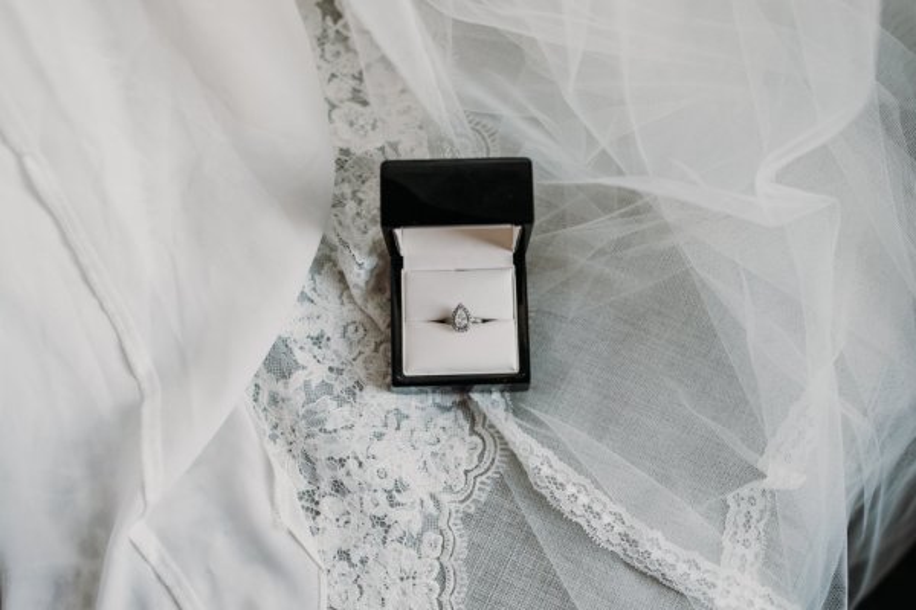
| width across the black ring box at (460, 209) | 54 millimeters |
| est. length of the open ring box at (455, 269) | 89 millimeters |
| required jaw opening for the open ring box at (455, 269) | 52 millimeters |
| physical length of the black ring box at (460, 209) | 84 millimeters |
